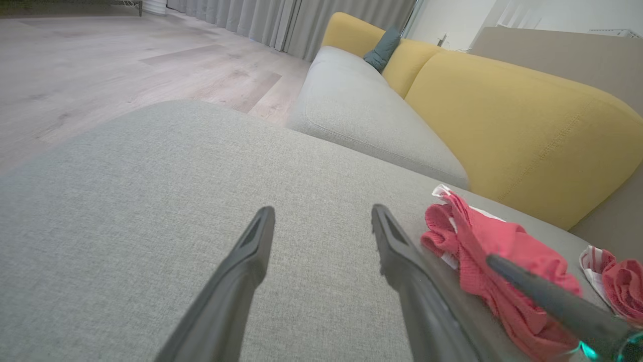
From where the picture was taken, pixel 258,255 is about 8.0 centimeters away.
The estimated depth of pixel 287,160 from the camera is 34.4 centimeters.
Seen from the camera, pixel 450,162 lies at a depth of 73.6 centimeters.
